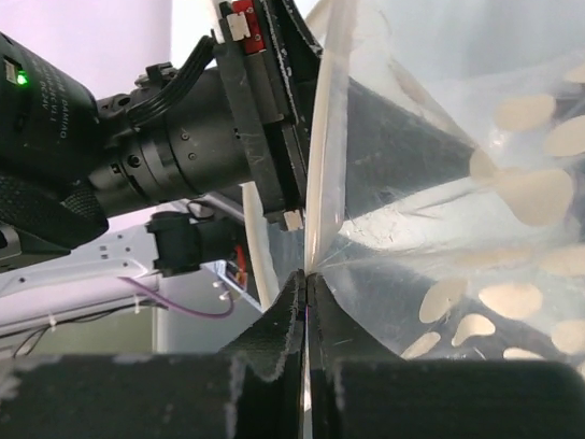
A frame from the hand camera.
What's the range from the camera to the surface at (62, 90)? Roughly is fine.
17 centimeters
Please compute the straight-line distance between the surface at (532, 24) and the bag @ (500, 214). Roughly is fine.
15 centimeters
Which is more close to camera, the surface at (97, 265) or the surface at (83, 415)?
the surface at (83, 415)
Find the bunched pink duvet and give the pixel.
not in this picture
